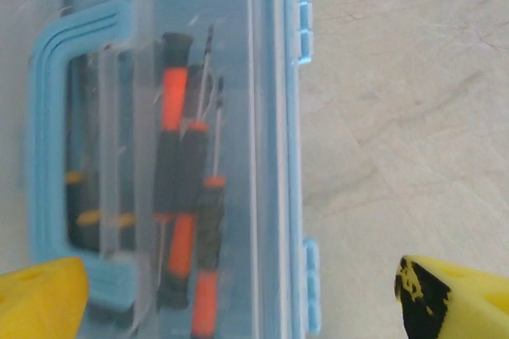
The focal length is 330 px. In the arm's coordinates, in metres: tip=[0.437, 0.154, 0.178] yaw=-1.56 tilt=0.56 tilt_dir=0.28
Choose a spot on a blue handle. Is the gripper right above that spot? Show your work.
Blue handle: at (51, 148)
Spot straight below the gripper: (262, 233)
Gap right in the picture ≈ -0.091 m
Gap up in the picture ≈ 0.041 m
Picture right, in the arm's axes = (cos(yaw), sin(yaw)) = (cos(-1.56), sin(-1.56)) = (0.011, -1.000)
Picture up, in the arm's axes = (-sin(yaw), cos(yaw)) = (1.000, 0.011)
Move = gap right * picture right + gap up * picture up = -0.091 * (0.011, -1.000) + 0.041 * (1.000, 0.011) = (0.040, 0.091) m
Goal = tip + move = (0.437, 0.154) + (0.040, 0.091) = (0.477, 0.245) m
Length of the move = sqrt(0.040^2 + 0.091^2) = 0.099 m
Lined up (within 0.02 m)? 0.099 >= 0.02, so no
